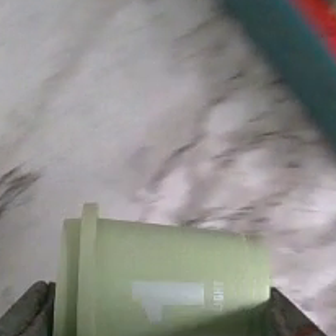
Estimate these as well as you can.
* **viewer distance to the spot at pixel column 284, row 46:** 25.0 centimeters
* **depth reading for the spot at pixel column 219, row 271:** 13.4 centimeters
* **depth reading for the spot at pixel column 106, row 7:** 29.8 centimeters
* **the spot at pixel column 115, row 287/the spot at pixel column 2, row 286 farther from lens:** The spot at pixel column 2, row 286
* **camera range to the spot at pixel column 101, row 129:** 27.4 centimeters
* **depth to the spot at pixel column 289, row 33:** 23.4 centimeters
